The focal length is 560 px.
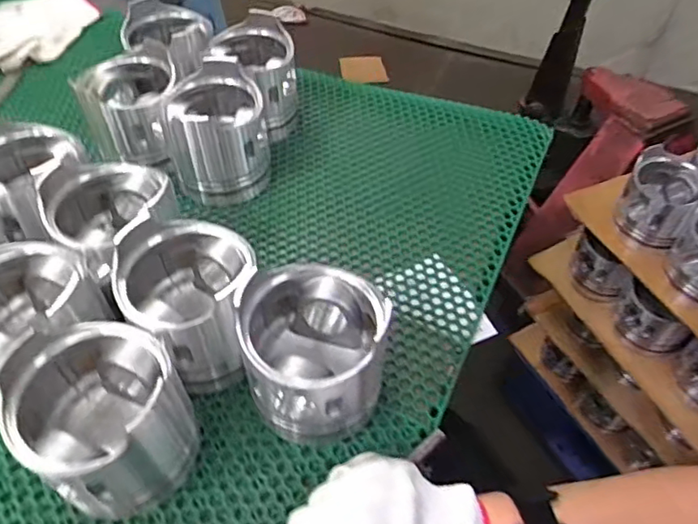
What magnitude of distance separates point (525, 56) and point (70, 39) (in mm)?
1295

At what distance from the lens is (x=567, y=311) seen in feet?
2.962

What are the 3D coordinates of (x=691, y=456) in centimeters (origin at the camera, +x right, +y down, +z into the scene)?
(47.4, 26.9, 78.1)

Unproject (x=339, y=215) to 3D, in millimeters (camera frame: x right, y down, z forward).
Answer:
(-10, -49, 589)

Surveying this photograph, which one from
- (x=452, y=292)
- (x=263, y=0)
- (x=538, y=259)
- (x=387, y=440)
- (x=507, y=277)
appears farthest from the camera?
(x=263, y=0)

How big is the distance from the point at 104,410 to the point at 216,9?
48.82 inches

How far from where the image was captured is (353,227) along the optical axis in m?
0.577

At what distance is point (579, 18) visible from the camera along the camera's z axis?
3.495 feet

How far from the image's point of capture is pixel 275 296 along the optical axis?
43.6 centimetres

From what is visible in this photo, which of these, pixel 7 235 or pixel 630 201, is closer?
pixel 7 235

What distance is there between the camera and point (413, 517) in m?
0.343

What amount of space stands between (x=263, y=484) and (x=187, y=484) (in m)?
0.055

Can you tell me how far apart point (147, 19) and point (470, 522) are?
0.624 meters

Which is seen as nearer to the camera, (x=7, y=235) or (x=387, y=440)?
(x=387, y=440)

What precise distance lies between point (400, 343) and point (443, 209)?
0.574 ft

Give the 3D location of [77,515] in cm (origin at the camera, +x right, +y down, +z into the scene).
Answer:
(-19.0, 17.8, 39.4)

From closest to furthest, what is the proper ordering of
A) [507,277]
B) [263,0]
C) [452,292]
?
[452,292], [507,277], [263,0]

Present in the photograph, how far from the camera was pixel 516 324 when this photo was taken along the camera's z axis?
49.36 inches

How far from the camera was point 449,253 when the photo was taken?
0.556 meters

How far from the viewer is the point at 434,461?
556mm

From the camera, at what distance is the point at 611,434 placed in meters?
0.919

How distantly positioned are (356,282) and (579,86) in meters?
0.985
